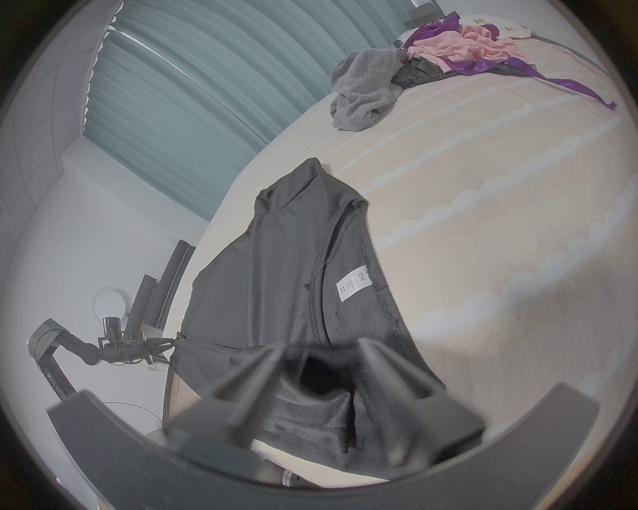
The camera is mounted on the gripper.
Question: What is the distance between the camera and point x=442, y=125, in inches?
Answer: About 6.0 in.

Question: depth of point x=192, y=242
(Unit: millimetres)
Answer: Looks like 2086 mm.

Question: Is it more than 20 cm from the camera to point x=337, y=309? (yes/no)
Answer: no

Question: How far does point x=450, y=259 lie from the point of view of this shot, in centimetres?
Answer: Depth: 10.1 cm.

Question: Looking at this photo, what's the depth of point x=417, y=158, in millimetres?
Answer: I'd estimate 158 mm.

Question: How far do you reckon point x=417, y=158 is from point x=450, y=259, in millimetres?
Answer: Around 124 mm.

